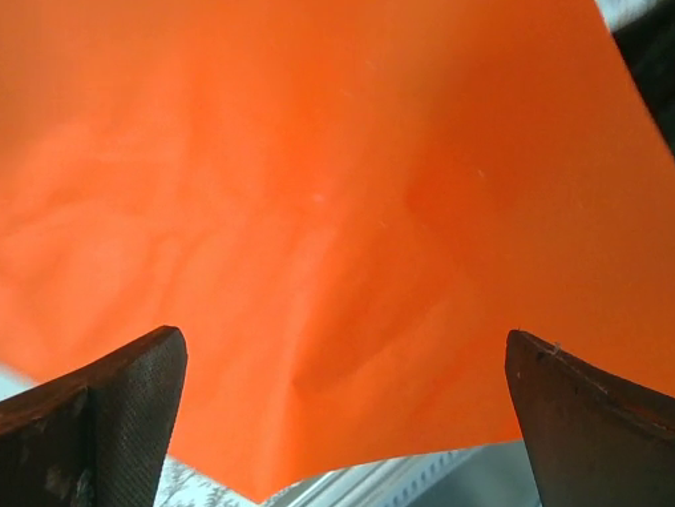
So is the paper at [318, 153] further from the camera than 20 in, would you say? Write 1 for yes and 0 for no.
0
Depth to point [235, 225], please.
9.2 in
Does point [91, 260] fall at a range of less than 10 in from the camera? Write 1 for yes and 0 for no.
1
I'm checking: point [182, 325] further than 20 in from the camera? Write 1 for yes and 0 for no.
0
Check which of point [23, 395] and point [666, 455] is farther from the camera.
point [23, 395]
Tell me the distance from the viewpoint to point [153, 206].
8.2 in
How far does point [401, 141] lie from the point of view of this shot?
9.6 in
